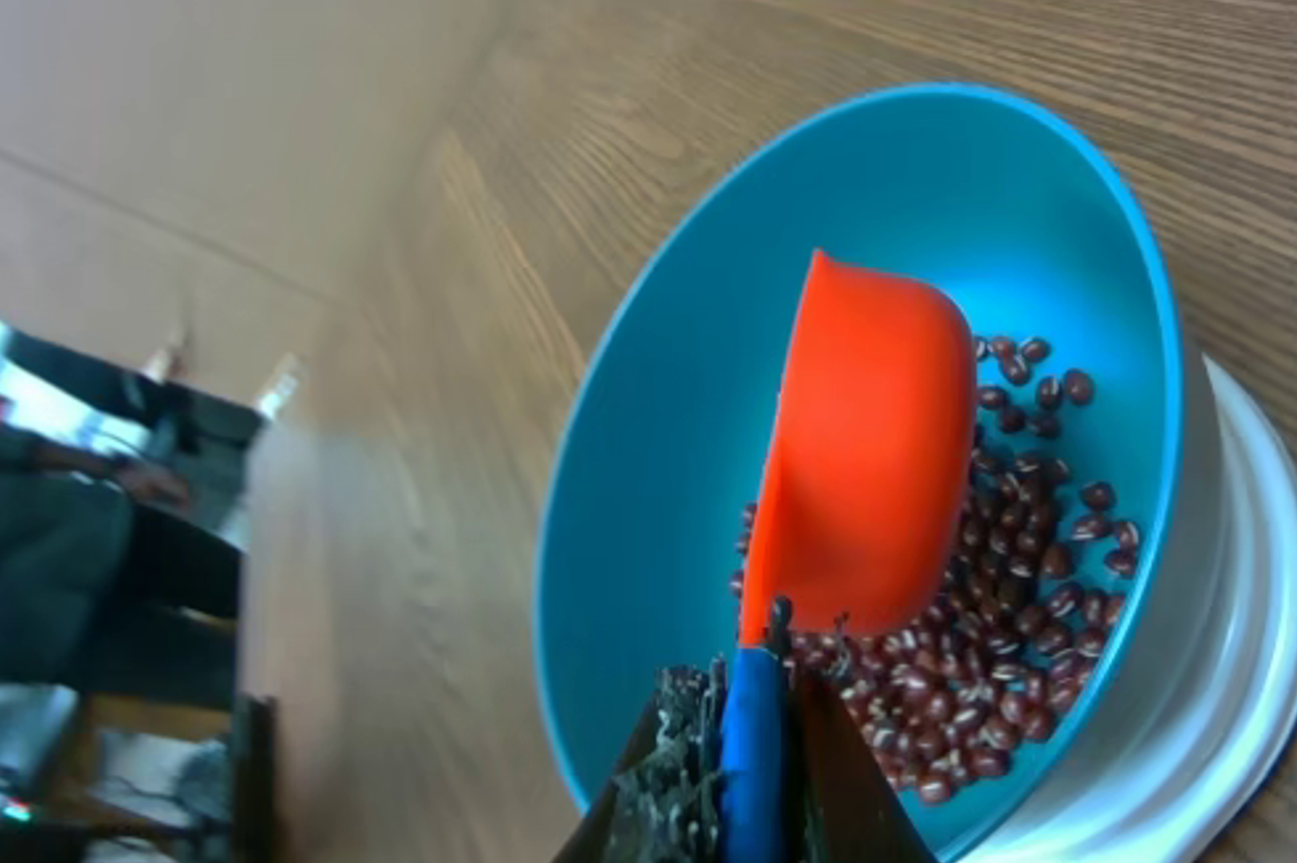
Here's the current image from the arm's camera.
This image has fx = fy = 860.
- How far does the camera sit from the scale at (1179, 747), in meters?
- 0.163 m
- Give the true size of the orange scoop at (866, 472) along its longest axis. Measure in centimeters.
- 5.3 cm
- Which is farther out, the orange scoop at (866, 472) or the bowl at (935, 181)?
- the bowl
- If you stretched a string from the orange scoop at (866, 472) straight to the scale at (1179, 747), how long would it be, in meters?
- 0.095 m
